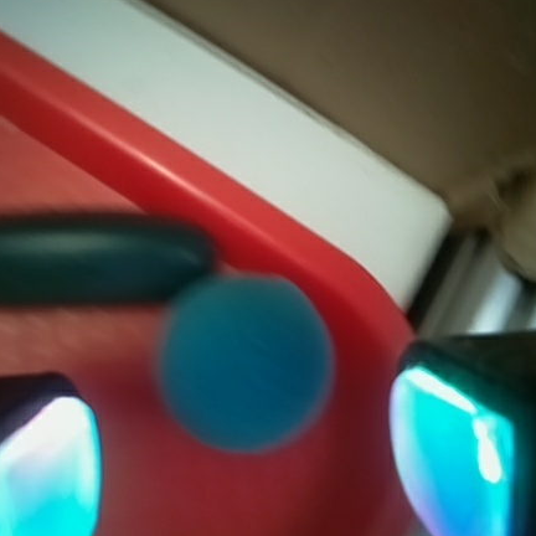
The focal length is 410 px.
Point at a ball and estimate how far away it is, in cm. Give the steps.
Pixel: (247, 352)
Opposite edges: (246, 277), (246, 451)
Size in the image = 451 − 277 = 174 px
Physical size ≈ 3.7 cm
Distance from the camera = focal length × physical size / size in the image = 410 × 3.7 / 174 = 8.7 cm
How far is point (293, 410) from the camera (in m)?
0.088
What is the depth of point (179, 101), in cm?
12.9
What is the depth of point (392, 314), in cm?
11.0
